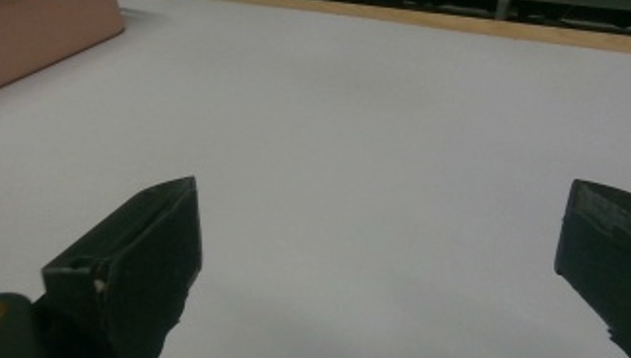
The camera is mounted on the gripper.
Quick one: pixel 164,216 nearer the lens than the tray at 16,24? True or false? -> true
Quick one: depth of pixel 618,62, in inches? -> Roughly 13.7 inches.
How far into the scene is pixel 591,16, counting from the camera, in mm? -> That's 1659 millimeters.
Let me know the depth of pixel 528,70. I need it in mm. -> Looks like 351 millimeters.
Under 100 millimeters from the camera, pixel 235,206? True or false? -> false
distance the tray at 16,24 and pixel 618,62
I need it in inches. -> approx 21.6 inches
